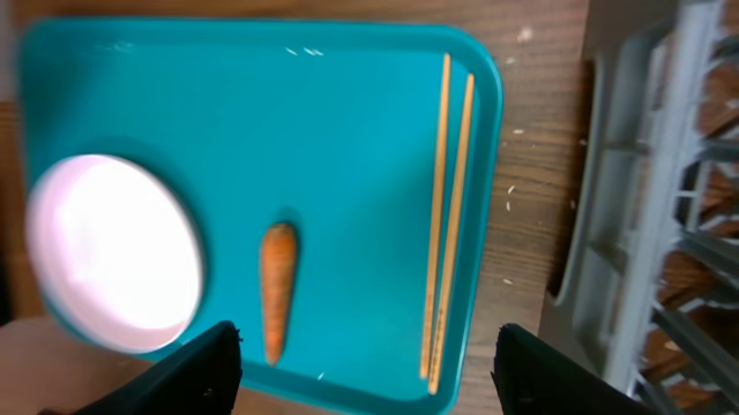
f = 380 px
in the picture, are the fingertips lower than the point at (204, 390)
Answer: No.
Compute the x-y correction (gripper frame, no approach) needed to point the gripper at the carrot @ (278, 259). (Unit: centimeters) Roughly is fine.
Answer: Shift 7 centimeters left and 8 centimeters down.
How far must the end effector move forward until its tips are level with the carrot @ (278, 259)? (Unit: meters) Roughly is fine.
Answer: I'd say 0.17 meters.
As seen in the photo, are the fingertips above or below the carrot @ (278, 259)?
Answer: In the photo, the fingertips are below the carrot @ (278, 259).
